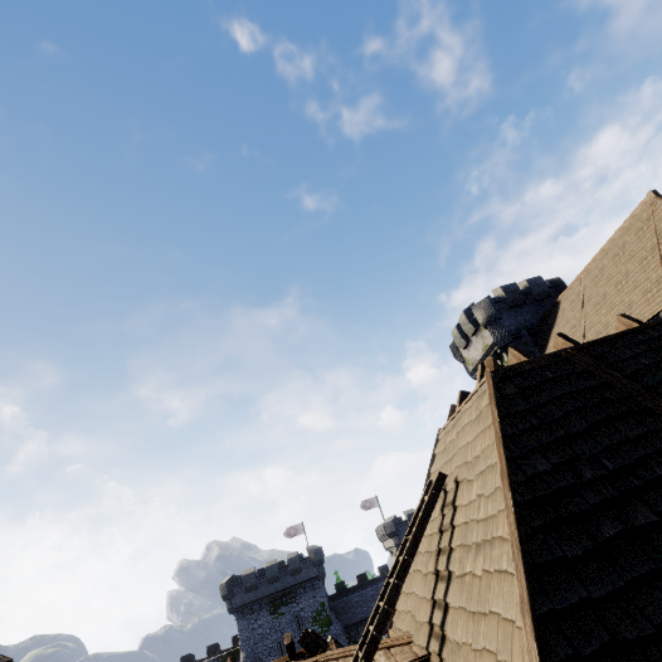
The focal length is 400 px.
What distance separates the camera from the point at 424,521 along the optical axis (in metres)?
5.85

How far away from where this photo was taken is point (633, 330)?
242 inches

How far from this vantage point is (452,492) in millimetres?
6178

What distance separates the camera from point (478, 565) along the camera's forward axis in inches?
168

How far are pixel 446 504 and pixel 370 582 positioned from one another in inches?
2092

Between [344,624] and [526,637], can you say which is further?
[344,624]

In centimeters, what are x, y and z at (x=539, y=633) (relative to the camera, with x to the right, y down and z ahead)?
(157, 229, 290)

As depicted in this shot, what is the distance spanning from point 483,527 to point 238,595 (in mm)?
49425

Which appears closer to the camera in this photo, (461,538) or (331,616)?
(461,538)

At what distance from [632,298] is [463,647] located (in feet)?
63.6

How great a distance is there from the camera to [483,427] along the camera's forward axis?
5.37 meters

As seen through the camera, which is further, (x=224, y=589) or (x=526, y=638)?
(x=224, y=589)

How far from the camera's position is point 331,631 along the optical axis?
4267cm

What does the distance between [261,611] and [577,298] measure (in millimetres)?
44448

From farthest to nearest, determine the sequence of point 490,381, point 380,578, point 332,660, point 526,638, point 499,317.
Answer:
1. point 380,578
2. point 499,317
3. point 332,660
4. point 490,381
5. point 526,638

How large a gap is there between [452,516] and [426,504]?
0.41 m

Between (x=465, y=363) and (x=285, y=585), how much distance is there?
32454mm

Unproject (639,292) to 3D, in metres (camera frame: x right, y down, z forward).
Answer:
(13.98, -1.68, 17.69)

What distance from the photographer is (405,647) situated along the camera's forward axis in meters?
6.22

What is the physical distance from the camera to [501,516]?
4.05 m

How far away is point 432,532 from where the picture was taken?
680 centimetres

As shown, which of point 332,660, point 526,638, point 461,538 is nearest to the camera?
point 526,638

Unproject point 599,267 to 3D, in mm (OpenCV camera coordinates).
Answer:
(14993, -3465, 21947)
